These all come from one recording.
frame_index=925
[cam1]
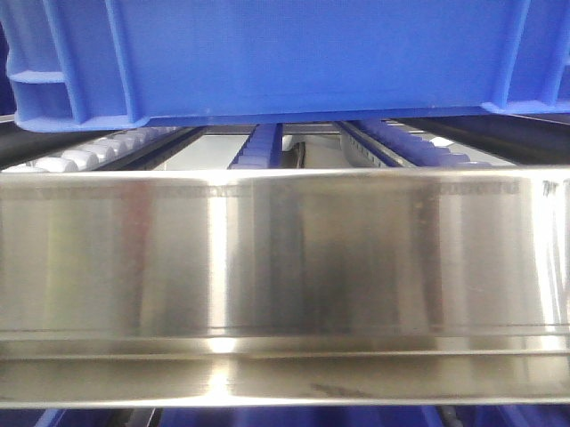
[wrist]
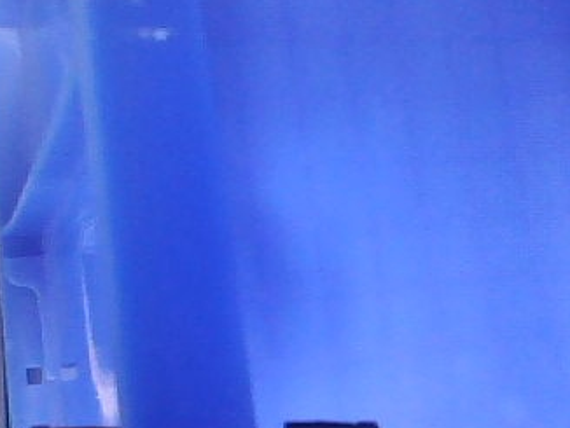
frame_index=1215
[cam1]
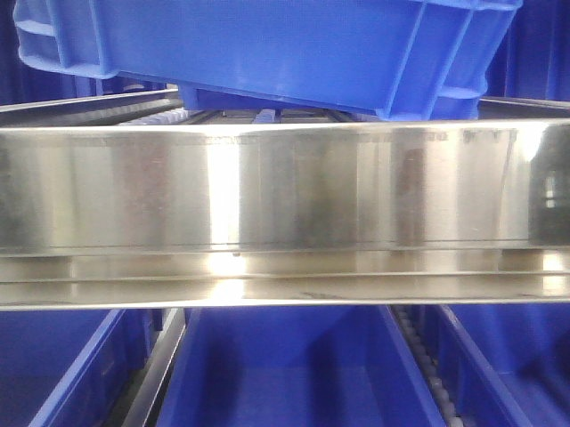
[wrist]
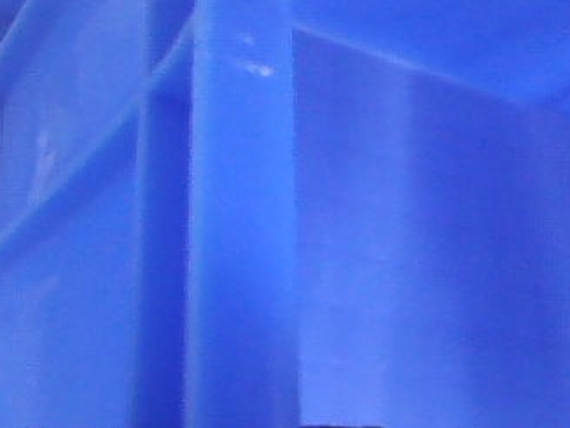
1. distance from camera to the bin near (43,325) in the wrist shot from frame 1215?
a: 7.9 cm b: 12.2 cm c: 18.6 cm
c
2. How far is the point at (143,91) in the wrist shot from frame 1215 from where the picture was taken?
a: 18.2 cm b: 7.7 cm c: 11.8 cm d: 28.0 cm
c
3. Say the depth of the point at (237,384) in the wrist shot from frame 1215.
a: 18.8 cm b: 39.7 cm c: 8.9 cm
c
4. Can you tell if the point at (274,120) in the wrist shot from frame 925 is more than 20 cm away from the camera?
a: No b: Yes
b
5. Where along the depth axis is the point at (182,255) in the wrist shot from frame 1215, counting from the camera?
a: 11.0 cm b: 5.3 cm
a
